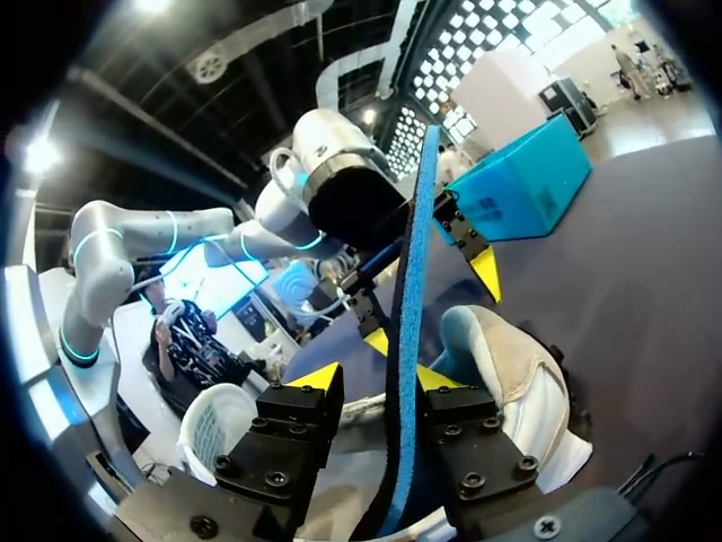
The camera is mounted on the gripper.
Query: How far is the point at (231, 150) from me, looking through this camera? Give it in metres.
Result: Estimated at 4.558 m.
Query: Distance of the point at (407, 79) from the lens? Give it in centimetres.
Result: 525.1 cm or so.
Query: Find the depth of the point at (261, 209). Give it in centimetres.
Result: That's 31.5 cm.
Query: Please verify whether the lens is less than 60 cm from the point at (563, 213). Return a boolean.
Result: true
